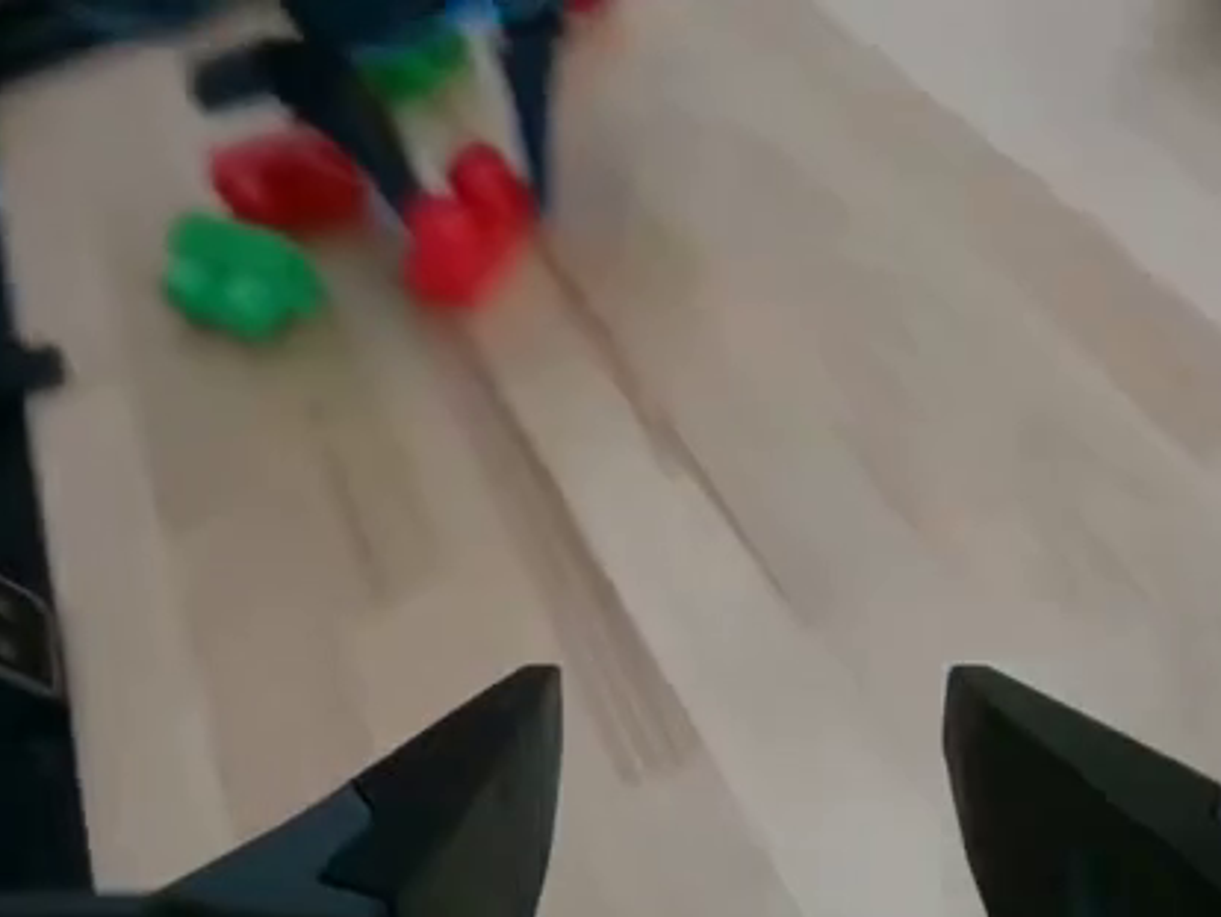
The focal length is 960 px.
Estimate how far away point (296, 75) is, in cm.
37.5
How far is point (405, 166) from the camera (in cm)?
40.6
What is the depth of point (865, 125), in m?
0.433
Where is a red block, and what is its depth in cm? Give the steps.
Position in the image: (287, 181)
Opposite edges: (279, 134), (301, 235)
Size in pixels = √((301 - 279)² + (235 - 134)²) = 103 px
Actual size ≈ 4.5 cm
Depth = focal length · actual size / size in pixels = 960 · 4.5 / 103 = 41.9 cm
